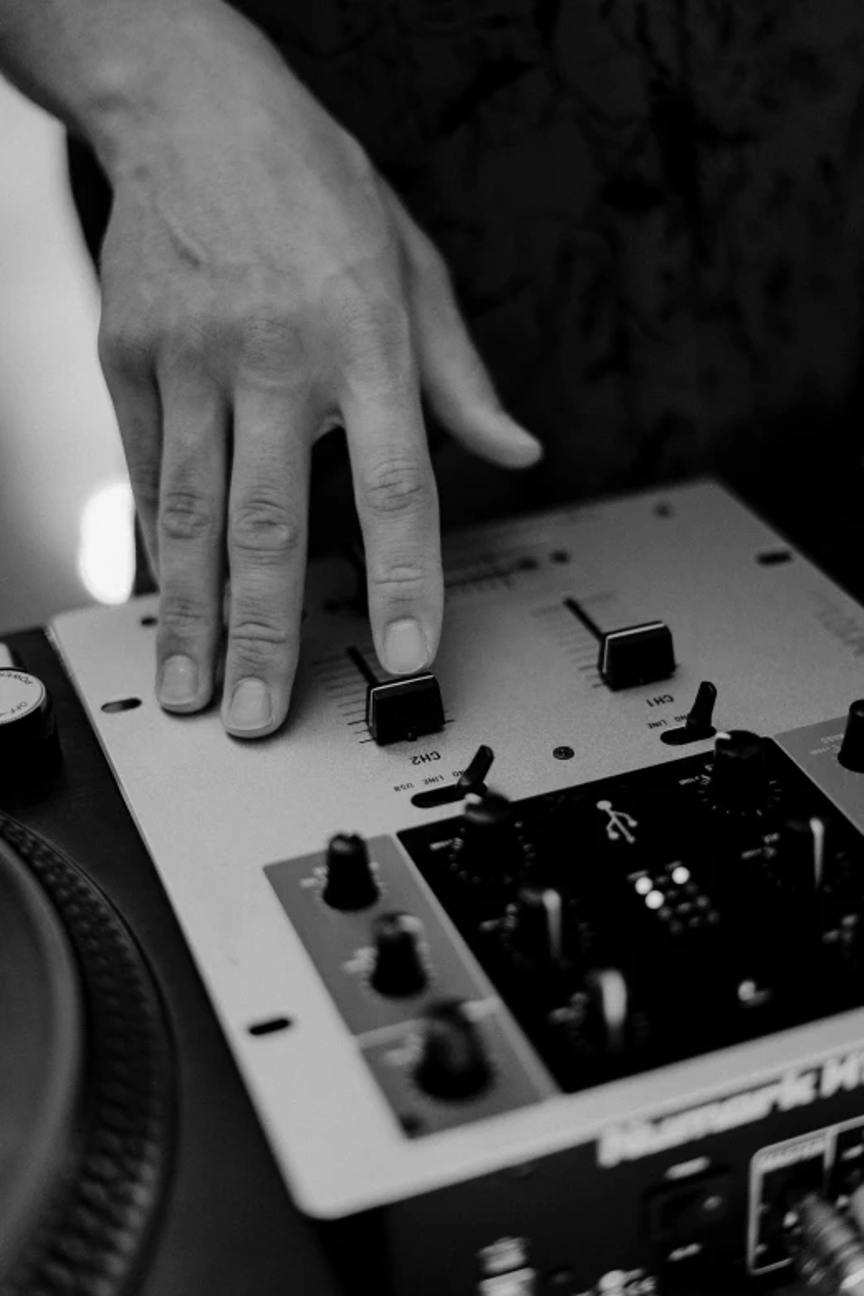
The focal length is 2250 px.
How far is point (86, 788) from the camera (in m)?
0.494
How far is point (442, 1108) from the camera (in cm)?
40.8
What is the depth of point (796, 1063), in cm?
41.2
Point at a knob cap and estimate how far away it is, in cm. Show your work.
Pixel: (452, 1055)
Endpoints: (446, 1000), (457, 1099)
Size in pixels = √((457 − 446)² + (1099 − 1000)²) = 100 px
True size ≈ 1.8 cm
Distance from the camera = focal length × true size / size in pixels = 2250 × 1.8 / 100 = 40.5 cm
